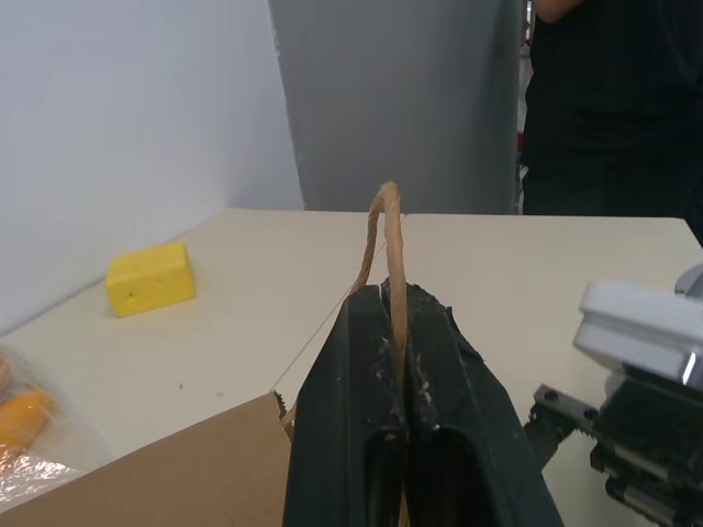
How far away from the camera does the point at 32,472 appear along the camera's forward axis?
0.32 meters

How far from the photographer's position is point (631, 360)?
124 millimetres

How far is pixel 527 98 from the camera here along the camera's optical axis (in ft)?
3.05

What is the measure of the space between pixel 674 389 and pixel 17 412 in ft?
1.48

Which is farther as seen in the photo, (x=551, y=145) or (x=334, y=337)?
(x=551, y=145)

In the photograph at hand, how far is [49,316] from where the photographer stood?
57.7 centimetres

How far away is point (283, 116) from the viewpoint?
3.254 ft

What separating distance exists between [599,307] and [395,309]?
8.8cm

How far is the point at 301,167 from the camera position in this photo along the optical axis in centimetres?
108.7

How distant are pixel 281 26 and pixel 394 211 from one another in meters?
0.97

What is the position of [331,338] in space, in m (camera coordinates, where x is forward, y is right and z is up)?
(0.072, -0.003, -0.012)

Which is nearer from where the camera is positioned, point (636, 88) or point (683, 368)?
point (683, 368)

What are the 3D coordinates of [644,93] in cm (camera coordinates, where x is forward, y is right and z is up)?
(86.3, 59.0, 34.8)

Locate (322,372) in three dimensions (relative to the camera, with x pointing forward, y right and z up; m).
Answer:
(0.066, -0.004, -0.016)

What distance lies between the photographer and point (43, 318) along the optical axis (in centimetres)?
57.3

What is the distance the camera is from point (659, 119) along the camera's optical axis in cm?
87.1

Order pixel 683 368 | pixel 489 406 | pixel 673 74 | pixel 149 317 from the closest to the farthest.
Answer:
pixel 489 406
pixel 683 368
pixel 149 317
pixel 673 74

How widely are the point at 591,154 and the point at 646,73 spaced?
180 millimetres

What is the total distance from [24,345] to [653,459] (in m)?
0.62

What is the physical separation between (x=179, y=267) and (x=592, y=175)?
0.84 meters

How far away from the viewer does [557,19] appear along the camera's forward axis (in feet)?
2.87

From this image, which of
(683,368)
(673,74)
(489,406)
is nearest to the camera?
(489,406)

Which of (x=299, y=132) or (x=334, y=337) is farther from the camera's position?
(x=299, y=132)
